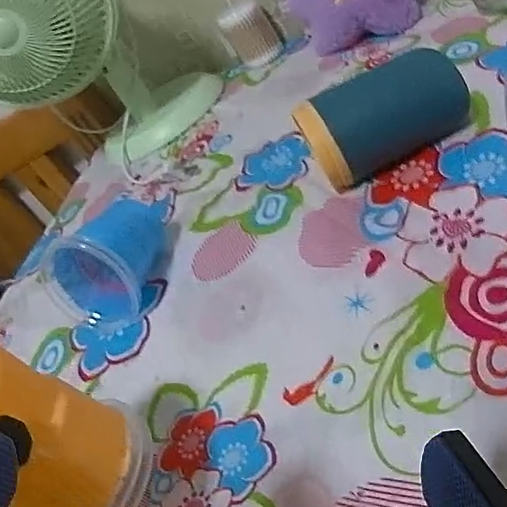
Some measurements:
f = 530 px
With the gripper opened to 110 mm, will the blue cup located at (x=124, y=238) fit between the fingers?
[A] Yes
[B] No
A
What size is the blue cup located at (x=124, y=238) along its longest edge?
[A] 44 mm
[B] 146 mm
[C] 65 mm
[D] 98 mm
D
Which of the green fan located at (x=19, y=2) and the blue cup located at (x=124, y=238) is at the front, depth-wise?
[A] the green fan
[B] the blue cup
B
